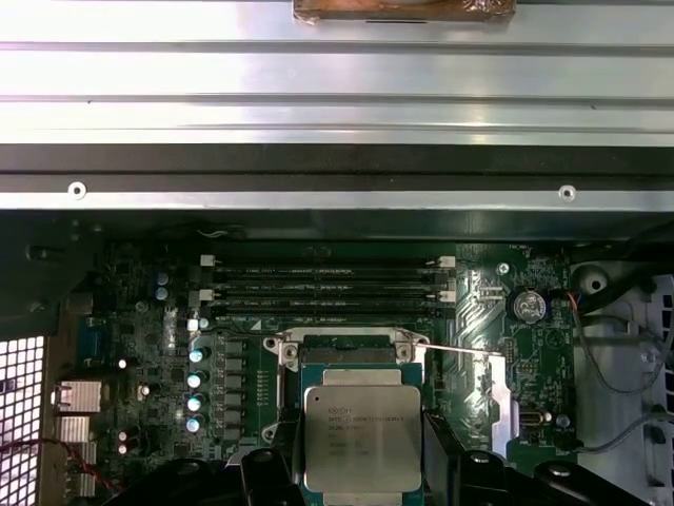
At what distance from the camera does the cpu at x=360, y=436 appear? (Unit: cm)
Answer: 14.5 centimeters.
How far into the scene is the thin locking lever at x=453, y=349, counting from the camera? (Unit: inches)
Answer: 10.1 inches.
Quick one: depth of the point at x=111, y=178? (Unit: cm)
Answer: 11.6 centimeters.
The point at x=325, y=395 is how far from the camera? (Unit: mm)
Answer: 148 millimeters.
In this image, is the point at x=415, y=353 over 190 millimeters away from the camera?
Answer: Yes.
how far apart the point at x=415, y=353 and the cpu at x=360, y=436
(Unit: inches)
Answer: 4.7 inches.
